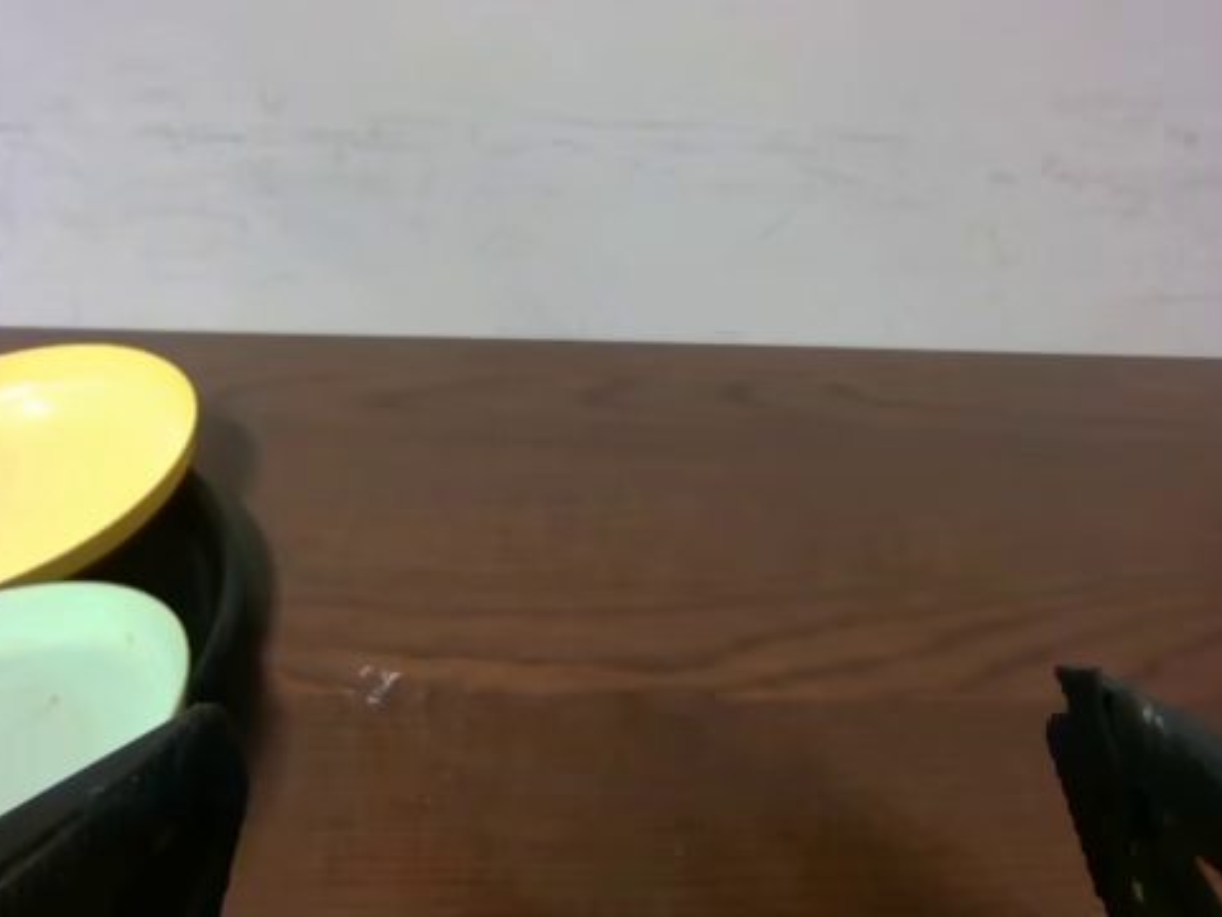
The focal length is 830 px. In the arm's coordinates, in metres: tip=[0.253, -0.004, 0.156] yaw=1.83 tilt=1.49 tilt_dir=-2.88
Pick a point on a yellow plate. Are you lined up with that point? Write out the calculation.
Yellow plate: at (14, 459)
Spot straight below the gripper: below the picture
Gap right in the picture: about -0.300 m
Gap up in the picture: about 0.283 m
Picture right, in the arm's axes = (cos(yaw), sin(yaw)) = (cos(1.83), sin(1.83)) = (-0.256, 0.967)
Picture up, in the arm's axes = (-sin(yaw), cos(yaw)) = (-0.967, -0.256)
Move = gap right * picture right + gap up * picture up = -0.300 * (-0.256, 0.967) + 0.283 * (-0.967, -0.256) = (-0.197, -0.363) m
Goal = tip + move = (0.253, -0.004) + (-0.197, -0.363) = (0.056, -0.367) m
Distance to move = sqrt((-0.197)^2 + (-0.363)^2) = 0.413 m
Lined up (within 0.02 m)? 0.413 >= 0.02, so no
